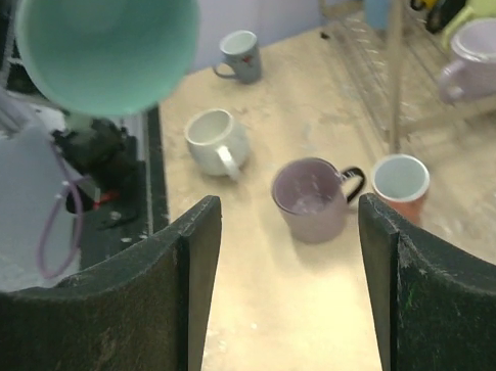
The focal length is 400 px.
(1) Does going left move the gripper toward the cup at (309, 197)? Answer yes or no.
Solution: No.
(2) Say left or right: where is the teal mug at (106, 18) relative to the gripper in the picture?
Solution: left
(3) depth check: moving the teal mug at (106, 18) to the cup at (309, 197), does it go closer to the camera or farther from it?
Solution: farther
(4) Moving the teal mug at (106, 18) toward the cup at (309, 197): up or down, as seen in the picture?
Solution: down
